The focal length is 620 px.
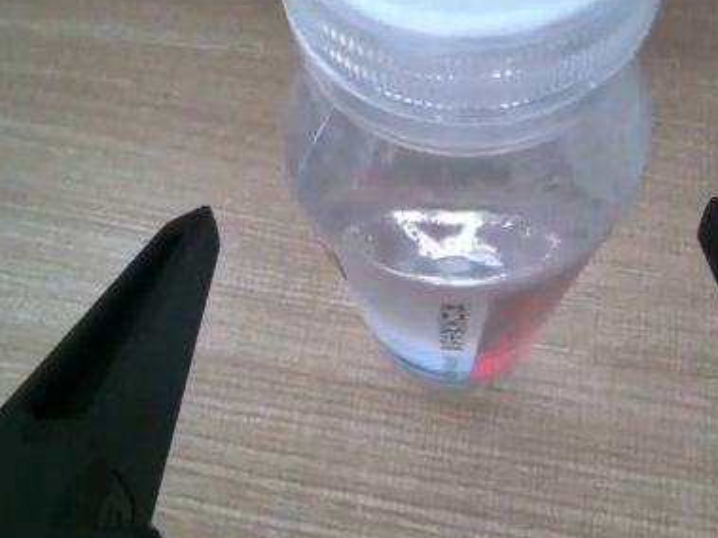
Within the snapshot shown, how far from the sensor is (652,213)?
0.814 feet

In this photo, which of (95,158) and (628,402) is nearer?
(628,402)

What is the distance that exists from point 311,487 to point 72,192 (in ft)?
0.553

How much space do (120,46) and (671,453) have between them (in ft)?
1.002

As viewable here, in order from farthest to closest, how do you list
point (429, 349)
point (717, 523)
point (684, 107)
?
1. point (684, 107)
2. point (717, 523)
3. point (429, 349)

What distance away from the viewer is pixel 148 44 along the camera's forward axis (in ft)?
1.016

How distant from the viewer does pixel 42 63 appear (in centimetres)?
31.1

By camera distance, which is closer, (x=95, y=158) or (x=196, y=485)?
(x=196, y=485)

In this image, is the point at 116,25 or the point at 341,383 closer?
the point at 341,383

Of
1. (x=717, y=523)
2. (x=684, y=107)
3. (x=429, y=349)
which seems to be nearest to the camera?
(x=429, y=349)

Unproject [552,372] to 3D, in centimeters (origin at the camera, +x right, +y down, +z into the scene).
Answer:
(7.4, 4.0, 23.3)

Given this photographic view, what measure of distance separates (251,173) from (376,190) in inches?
8.02

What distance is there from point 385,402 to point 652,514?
103 millimetres

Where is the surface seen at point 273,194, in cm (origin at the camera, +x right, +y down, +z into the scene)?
(-3.7, -3.3, 27.5)

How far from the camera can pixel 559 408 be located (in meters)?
0.228

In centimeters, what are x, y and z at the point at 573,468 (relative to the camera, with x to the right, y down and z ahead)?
(7.8, 7.3, 22.1)

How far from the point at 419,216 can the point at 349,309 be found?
16.9 cm

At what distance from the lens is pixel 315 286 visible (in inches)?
10.14

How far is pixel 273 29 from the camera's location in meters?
0.306

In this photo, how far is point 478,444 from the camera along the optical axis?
22.8cm

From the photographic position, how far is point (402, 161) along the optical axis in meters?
0.079

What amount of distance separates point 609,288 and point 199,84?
208 millimetres

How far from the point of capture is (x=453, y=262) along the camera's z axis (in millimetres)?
87
